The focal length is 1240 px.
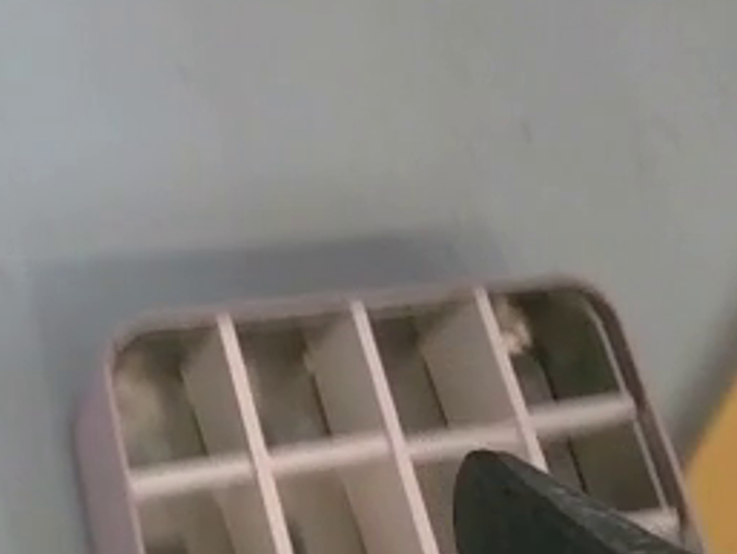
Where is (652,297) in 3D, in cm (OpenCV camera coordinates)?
(10.9, 0.9, 52.4)

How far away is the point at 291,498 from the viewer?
1.389 ft

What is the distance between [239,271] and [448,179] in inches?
3.99

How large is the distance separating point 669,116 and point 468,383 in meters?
0.194

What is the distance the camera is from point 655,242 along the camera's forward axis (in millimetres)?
537

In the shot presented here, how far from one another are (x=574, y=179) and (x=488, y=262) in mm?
60

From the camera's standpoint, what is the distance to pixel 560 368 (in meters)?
0.458

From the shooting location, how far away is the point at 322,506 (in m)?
0.427

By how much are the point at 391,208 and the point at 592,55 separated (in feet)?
0.430

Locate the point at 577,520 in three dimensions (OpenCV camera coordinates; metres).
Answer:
(0.019, 0.023, 0.119)

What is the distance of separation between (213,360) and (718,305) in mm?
236

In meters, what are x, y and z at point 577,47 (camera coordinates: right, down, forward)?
(0.086, -0.099, 0.567)

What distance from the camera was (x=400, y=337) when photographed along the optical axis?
0.442 metres

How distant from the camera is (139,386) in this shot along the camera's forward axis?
393 mm

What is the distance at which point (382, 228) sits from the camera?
491 millimetres

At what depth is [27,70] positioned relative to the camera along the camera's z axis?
461 millimetres

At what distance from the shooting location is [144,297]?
440 mm
